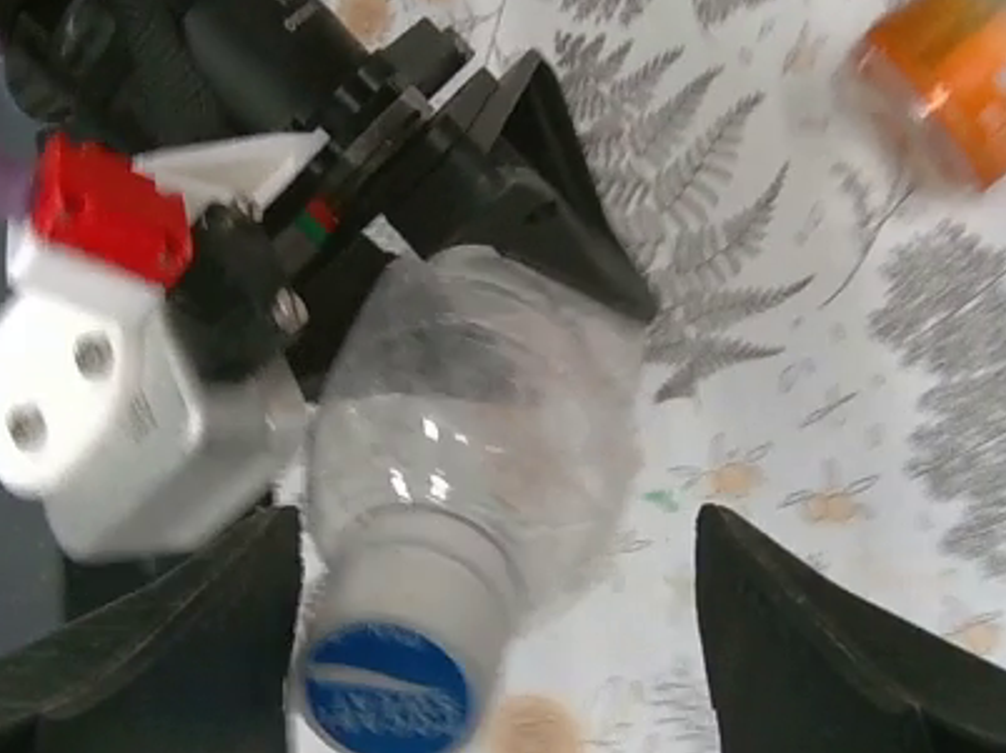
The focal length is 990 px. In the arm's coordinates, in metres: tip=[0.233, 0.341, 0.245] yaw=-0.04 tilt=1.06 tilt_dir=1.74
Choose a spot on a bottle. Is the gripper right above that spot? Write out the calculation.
Bottle: at (474, 431)
Going straight down, the gripper lands at: (514, 531)
Offset right in the image ≈ -0.010 m
Offset up in the image ≈ 0.017 m
Image right, in the arm's axes = (cos(yaw), sin(yaw)) = (cos(-0.04), sin(-0.04)) = (0.999, -0.040)
Image up, in the arm's axes = (-sin(yaw), cos(yaw)) = (0.040, 0.999)
Move = offset right × image right + offset up × image up = -0.010 × (0.999, -0.040) + 0.017 × (0.040, 0.999) = (-0.009, 0.017) m
Goal = tip + move = (0.233, 0.341) + (-0.009, 0.017) = (0.224, 0.358) m
Length of the move = √((-0.009)² + 0.017²) = 0.019 m
Lined up (within 0.02 m)? 0.019 < 0.02, so yes
